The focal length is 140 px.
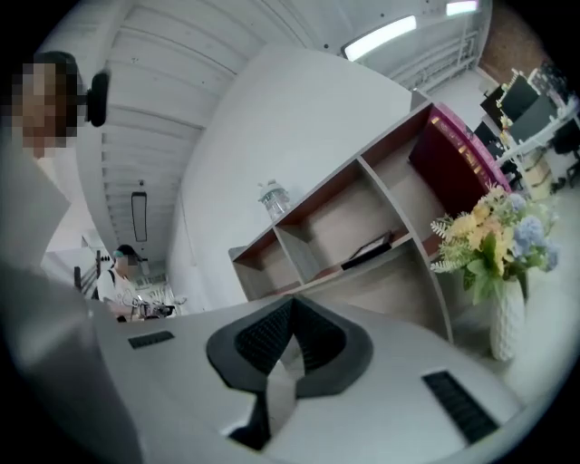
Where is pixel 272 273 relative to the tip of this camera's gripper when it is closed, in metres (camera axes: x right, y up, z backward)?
(-0.093, -0.150, -0.510)

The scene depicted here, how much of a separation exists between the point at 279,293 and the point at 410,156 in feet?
1.978

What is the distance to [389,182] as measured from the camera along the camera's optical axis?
1.156ft

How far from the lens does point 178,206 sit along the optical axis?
5.371ft

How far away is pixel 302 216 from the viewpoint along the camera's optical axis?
0.473 meters

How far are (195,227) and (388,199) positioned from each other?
1.534 meters

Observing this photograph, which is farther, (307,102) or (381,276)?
(307,102)

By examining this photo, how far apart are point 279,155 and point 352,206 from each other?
1.306ft

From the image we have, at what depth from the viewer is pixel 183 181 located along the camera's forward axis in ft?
4.933

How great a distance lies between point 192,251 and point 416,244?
1.754 meters

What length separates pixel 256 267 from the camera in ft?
2.118

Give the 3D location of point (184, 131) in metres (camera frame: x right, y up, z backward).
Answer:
(-1.262, 1.131, -1.126)

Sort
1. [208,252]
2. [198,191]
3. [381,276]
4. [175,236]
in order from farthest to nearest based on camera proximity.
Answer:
1. [175,236]
2. [198,191]
3. [208,252]
4. [381,276]

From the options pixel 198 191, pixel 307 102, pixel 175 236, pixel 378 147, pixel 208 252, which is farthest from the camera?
pixel 175 236

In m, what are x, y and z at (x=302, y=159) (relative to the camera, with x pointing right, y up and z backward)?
(0.034, 0.280, -0.514)

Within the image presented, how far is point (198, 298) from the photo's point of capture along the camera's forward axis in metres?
1.348

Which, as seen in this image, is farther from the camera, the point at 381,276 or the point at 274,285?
the point at 274,285

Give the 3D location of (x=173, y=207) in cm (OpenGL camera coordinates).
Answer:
(-212.2, 38.3, -194.8)

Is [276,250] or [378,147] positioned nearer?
[378,147]

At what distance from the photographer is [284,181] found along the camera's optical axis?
0.569 meters

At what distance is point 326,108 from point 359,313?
785 mm

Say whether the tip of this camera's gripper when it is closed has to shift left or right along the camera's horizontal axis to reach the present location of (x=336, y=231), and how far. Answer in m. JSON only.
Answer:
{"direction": "right", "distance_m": 0.153}

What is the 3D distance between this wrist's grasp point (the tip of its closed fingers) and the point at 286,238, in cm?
33.3

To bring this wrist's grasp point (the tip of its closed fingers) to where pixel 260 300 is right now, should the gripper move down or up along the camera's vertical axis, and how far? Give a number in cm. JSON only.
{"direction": "down", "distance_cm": 23.3}

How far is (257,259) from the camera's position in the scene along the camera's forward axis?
2.179 feet

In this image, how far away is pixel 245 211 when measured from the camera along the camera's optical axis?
0.725m

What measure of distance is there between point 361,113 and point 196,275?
1.863 metres
